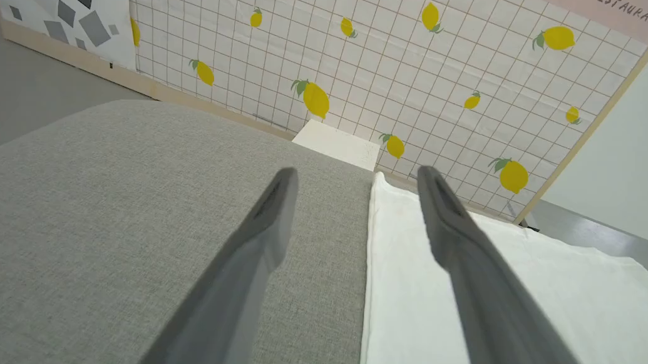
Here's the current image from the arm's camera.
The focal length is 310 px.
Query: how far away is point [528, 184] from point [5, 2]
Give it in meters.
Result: ~1.772 metres
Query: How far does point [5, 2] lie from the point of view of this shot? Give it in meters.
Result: ~0.994 metres
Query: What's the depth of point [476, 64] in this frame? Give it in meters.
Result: ~0.705 metres
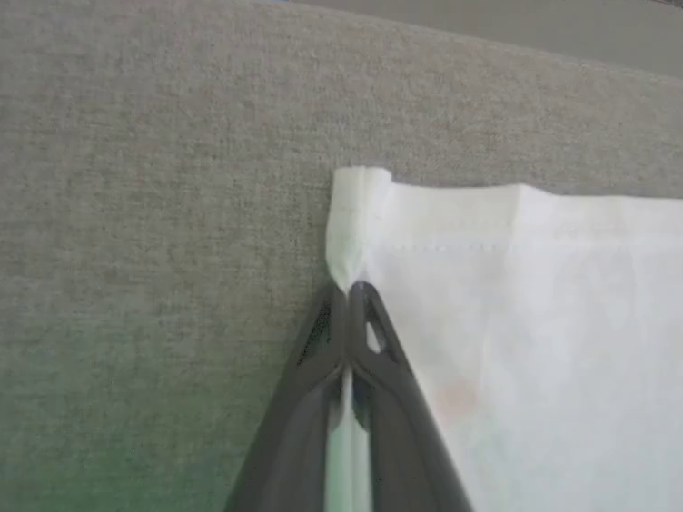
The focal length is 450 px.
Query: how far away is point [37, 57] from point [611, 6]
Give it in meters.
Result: ~0.748 metres
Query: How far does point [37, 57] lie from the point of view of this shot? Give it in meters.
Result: ~0.097 metres
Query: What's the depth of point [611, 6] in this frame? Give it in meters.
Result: ~0.621 metres
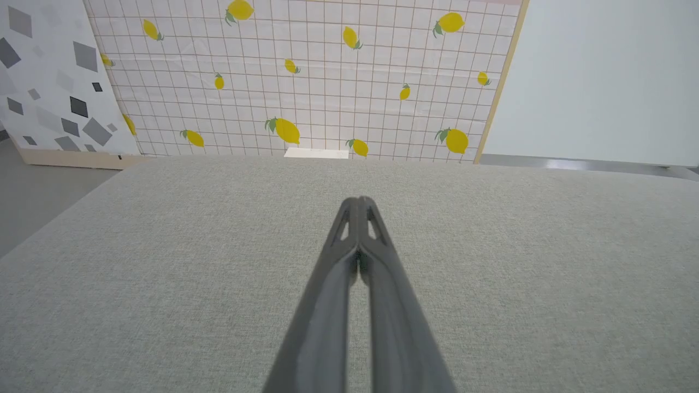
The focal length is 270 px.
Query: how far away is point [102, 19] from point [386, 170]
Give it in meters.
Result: ~1.003 metres
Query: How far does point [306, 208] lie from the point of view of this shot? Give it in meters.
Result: ~0.324 metres
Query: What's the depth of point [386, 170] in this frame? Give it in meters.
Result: ~0.413 metres
